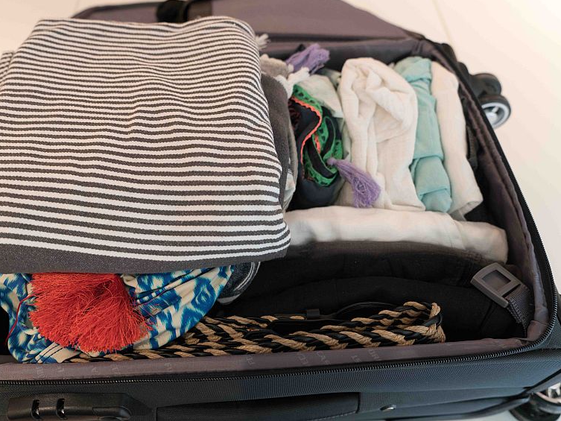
**Estimate the camera's range to the black garment at 378,282.**
Around 0.635 m.

**Can you tell how far the folded white cloth at 394,229 is from the camera?**
Around 0.677 m.

